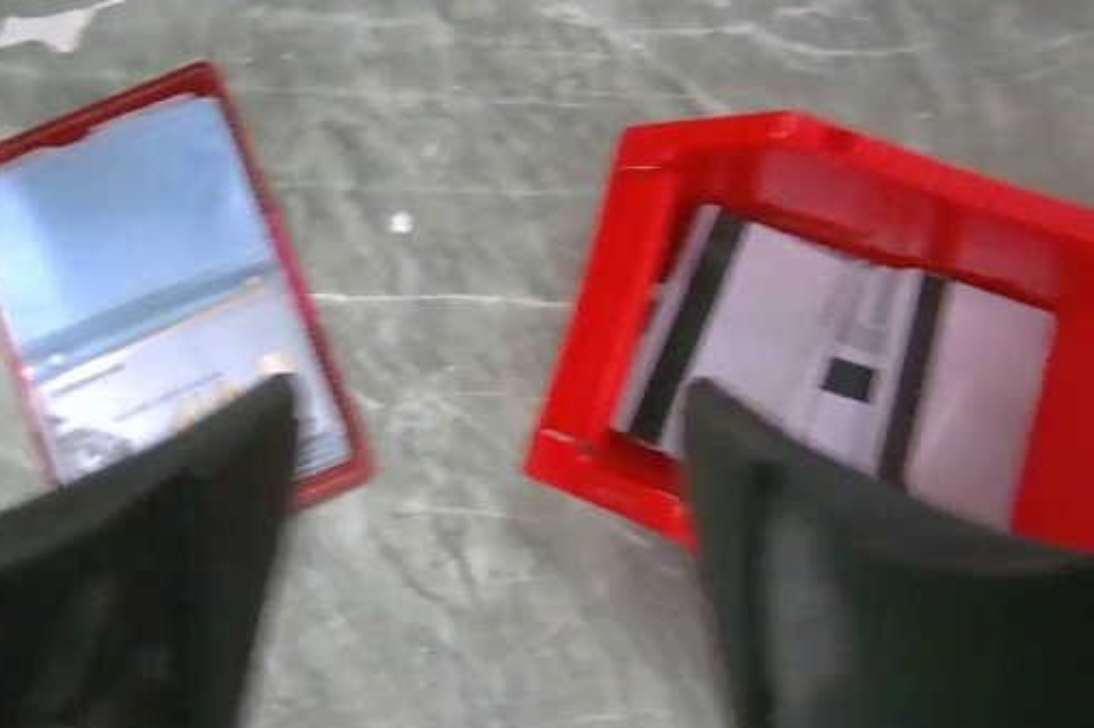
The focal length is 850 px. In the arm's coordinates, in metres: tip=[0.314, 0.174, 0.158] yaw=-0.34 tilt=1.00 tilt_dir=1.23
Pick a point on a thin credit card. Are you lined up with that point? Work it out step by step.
Thin credit card: pixel (119, 402)
Where the gripper would land if lowered vertically: (507, 387)
Error right in the picture ≈ -0.130 m
Error up in the picture ≈ -0.007 m
Picture right, in the arm's axes = (cos(yaw), sin(yaw)) = (cos(-0.34), sin(-0.34)) = (0.943, -0.333)
Picture up, in the arm's axes = (-sin(yaw), cos(yaw)) = (0.333, 0.943)
Move = error right * picture right + error up * picture up = -0.130 * (0.943, -0.333) + (-0.007) * (0.333, 0.943) = (-0.125, 0.037) m
Target = tip + move = (0.314, 0.174) + (-0.125, 0.037) = (0.189, 0.211) m
Distance to move = sqrt((-0.125)^2 + 0.037^2) = 0.130 m
Lined up (within 0.02 m)? 0.130 >= 0.02, so no
